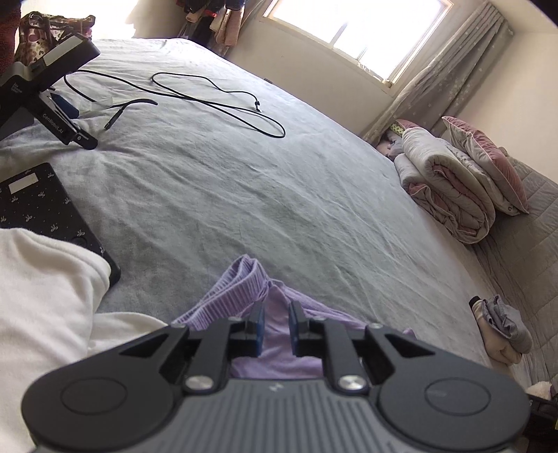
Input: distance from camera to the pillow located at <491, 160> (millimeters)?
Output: 775
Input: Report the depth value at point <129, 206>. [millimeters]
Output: 222
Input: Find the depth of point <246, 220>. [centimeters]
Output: 30
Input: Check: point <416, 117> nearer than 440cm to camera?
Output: Yes.
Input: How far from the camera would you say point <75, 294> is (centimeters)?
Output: 11
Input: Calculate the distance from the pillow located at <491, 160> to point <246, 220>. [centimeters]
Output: 111
